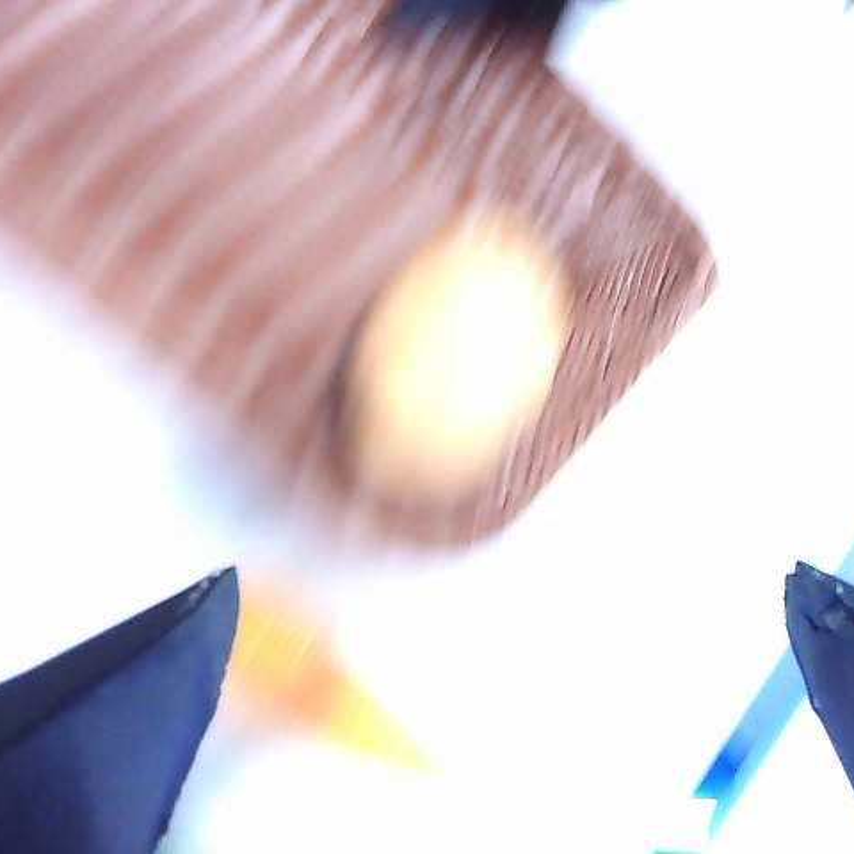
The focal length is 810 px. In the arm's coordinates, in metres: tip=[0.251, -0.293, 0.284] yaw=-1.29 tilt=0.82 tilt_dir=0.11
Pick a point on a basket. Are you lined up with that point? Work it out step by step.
Basket: pixel (201, 233)
Where the gripper would land if lowered vertically: (420, 728)
Offset right in the image ≈ -0.095 m
Offset up in the image ≈ 0.165 m
Image right, in the arm's axes = (cos(yaw), sin(yaw)) = (cos(-1.29), sin(-1.29)) = (0.277, -0.961)
Image up, in the arm's axes = (-sin(yaw), cos(yaw)) = (0.961, 0.277)
Move = offset right × image right + offset up × image up = -0.095 × (0.277, -0.961) + 0.165 × (0.961, 0.277) = (0.132, 0.137) m
Target = tip + move = (0.251, -0.293) + (0.132, 0.137) = (0.383, -0.156) m
Length of the move = √(0.132² + 0.137²) = 0.190 m
Lined up (within 0.02 m)? 0.190 ≥ 0.02, so no
